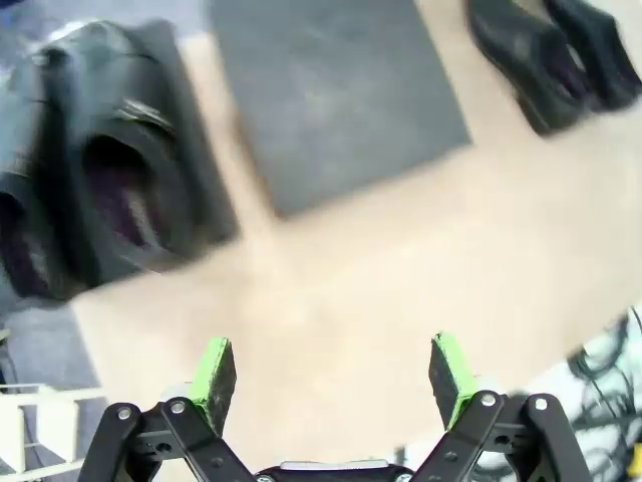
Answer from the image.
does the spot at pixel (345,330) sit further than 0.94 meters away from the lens no
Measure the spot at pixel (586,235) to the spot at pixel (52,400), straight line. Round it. 1.58 meters
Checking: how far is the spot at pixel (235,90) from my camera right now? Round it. 0.31 meters
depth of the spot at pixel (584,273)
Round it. 0.40 meters
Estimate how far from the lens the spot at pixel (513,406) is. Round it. 0.09 meters
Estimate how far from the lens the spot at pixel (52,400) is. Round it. 0.98 meters
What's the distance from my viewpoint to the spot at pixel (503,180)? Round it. 0.41 meters
